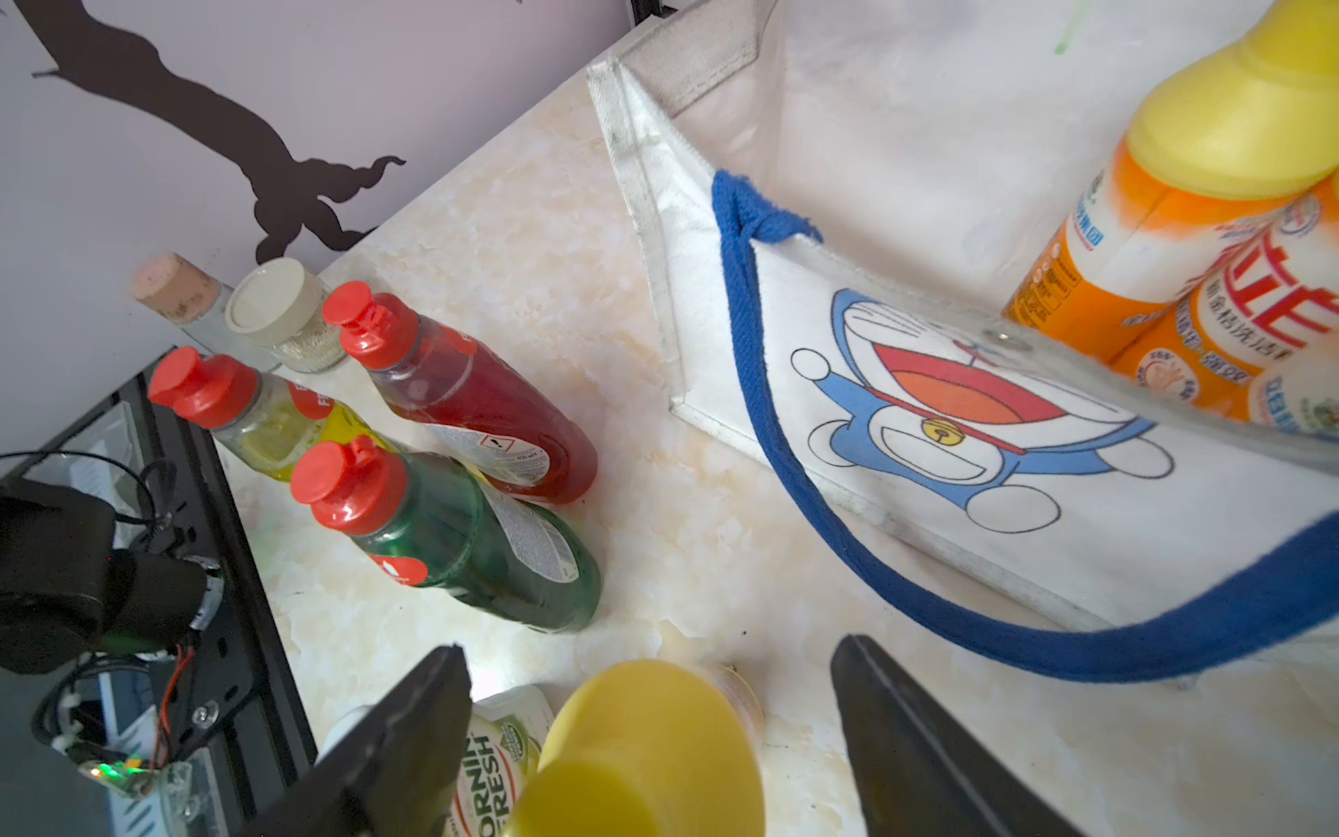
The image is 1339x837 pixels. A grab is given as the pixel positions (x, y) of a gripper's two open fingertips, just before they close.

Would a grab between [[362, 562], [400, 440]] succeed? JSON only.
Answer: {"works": true}

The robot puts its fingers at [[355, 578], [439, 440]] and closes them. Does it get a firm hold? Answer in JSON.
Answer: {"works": true}

